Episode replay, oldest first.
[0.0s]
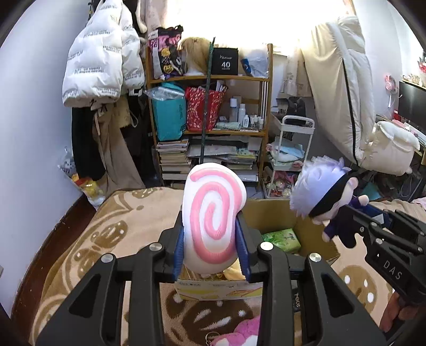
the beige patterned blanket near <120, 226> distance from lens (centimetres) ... 35.8
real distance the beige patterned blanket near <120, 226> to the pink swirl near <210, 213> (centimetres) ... 35.9
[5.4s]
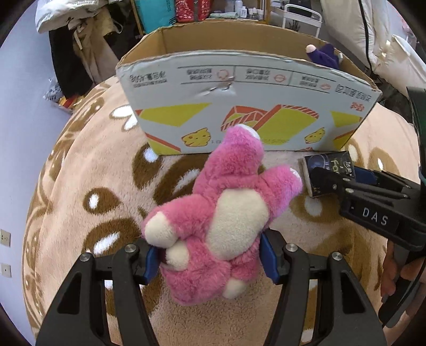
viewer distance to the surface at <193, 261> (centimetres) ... 7.8
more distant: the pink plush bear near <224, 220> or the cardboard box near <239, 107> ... cardboard box
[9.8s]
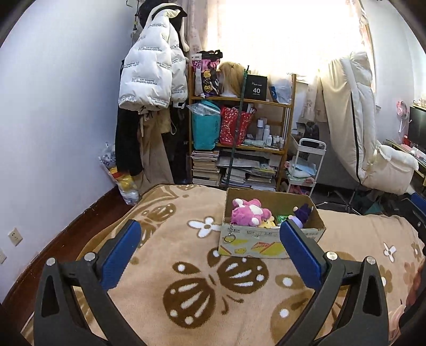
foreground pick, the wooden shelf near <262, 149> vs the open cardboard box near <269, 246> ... open cardboard box
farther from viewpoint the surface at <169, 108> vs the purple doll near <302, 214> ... surface at <169, 108>
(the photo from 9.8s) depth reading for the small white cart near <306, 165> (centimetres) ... 100.5
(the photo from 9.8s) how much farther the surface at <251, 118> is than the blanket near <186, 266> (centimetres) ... 71.3
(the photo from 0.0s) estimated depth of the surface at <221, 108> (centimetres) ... 99.2
